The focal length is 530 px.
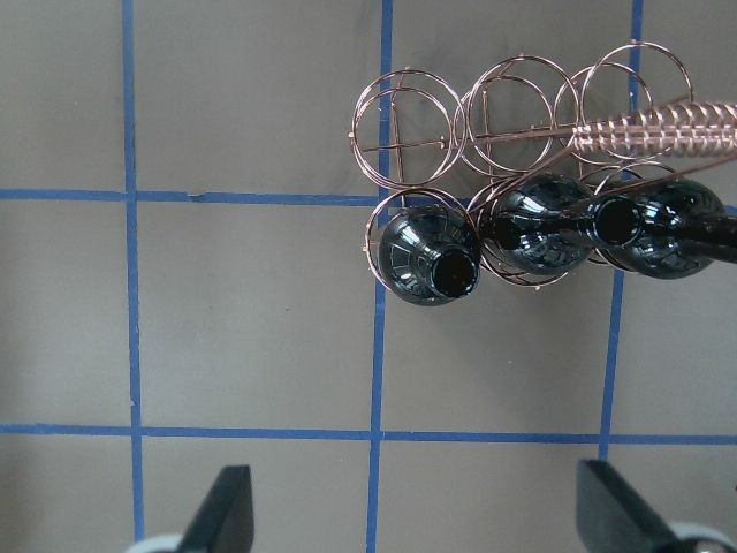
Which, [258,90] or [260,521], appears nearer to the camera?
[258,90]

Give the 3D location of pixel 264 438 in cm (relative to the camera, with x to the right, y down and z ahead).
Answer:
(-11.5, 17.0, 54.8)

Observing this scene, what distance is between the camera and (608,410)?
0.551 m

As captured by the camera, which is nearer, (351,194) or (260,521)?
(351,194)

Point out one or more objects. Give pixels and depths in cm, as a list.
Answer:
- handle [668, 126]: 20.2 cm

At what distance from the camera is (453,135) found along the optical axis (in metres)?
0.466

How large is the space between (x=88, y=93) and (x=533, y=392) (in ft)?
1.726

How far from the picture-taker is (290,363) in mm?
539

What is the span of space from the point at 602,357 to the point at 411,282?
293 millimetres

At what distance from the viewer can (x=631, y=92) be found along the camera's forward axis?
51.3cm

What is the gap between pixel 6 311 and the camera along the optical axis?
1.729 ft

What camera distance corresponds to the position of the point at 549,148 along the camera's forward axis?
0.514 meters

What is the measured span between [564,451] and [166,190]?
1.582ft

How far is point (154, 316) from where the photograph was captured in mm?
530

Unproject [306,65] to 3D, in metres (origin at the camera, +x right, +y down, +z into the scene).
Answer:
(-0.065, -0.197, 0.503)

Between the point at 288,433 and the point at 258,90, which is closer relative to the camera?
the point at 258,90

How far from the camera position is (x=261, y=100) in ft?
1.663

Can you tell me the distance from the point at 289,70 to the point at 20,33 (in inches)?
10.01
